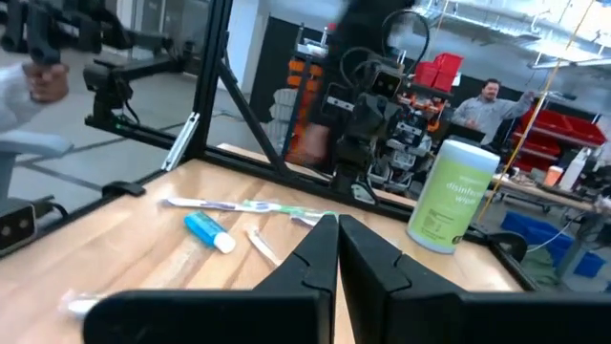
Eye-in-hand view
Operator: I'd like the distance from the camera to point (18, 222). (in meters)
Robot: 0.329 m
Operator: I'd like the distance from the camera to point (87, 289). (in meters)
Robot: 0.314 m
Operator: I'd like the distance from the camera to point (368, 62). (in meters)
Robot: 0.573 m
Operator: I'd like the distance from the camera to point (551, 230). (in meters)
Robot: 2.923 m
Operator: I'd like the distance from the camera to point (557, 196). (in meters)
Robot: 2.130 m
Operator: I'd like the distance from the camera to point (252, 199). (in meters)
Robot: 0.615 m
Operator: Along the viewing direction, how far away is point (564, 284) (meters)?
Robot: 2.447 m
